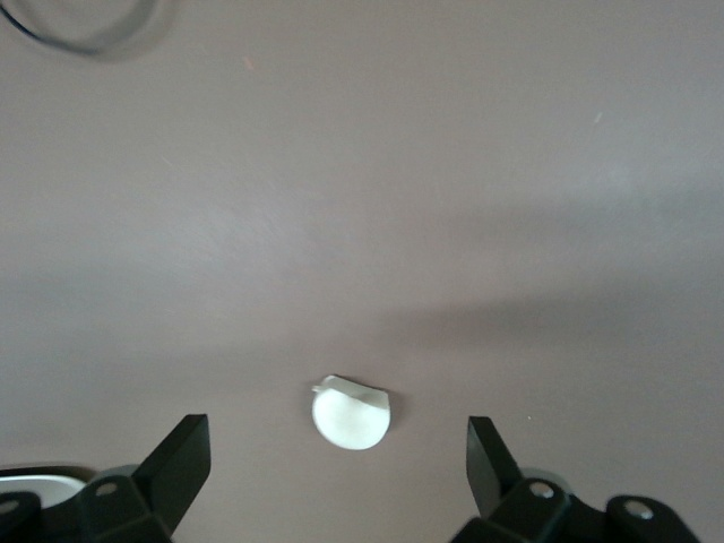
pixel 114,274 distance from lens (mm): 369
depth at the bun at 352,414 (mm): 338
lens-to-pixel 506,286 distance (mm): 347
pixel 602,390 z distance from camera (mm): 352
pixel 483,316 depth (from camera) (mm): 352
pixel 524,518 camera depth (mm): 96
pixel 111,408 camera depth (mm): 384
